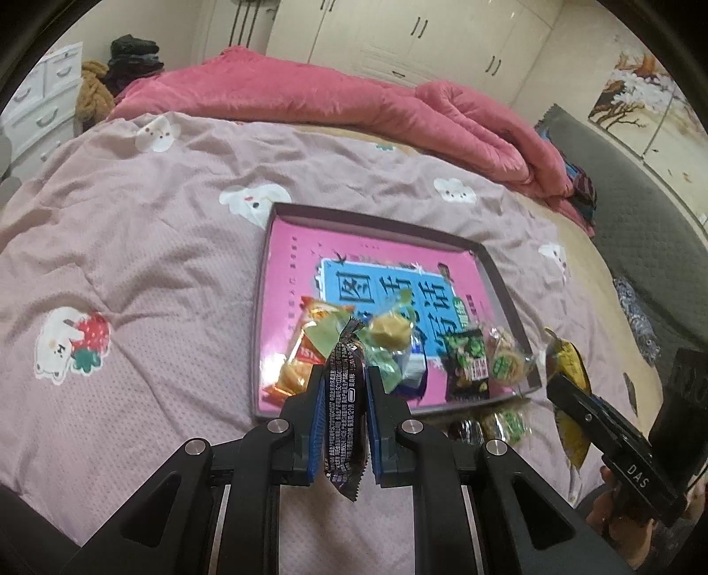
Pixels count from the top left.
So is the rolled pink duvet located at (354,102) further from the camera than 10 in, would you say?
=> yes
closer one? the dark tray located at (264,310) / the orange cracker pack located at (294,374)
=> the orange cracker pack
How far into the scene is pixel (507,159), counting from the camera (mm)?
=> 702 mm
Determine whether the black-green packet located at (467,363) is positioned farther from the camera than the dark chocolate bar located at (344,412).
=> yes
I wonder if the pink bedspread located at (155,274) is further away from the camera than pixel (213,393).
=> yes
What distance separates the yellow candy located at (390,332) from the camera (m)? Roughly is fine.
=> 0.20 m
